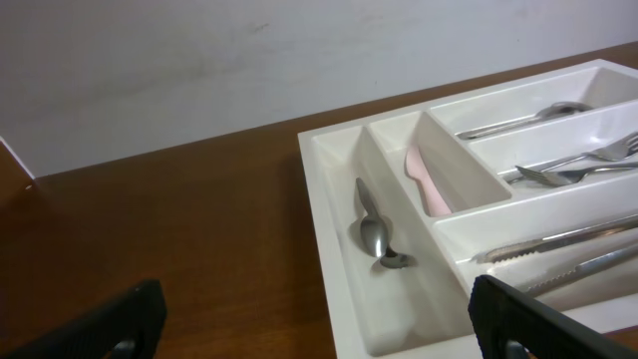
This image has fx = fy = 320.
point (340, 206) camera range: 38 centimetres
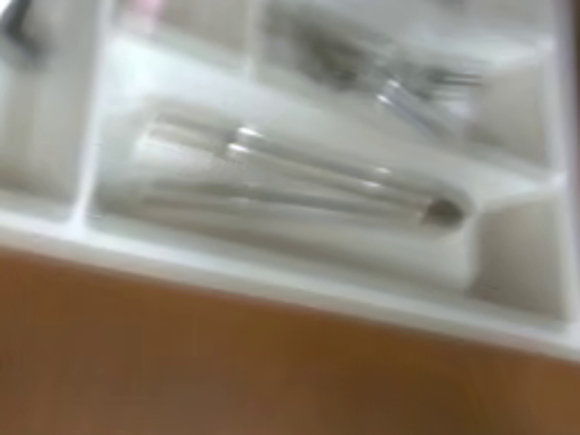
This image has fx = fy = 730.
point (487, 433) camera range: 48 centimetres
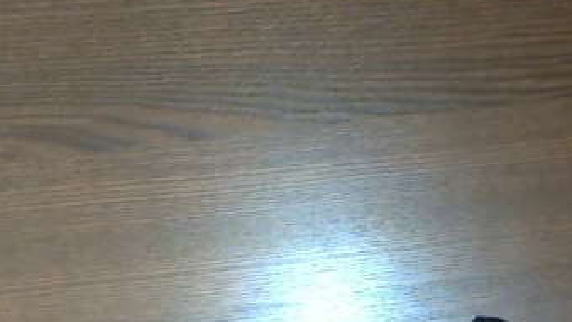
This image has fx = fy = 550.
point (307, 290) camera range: 32 centimetres
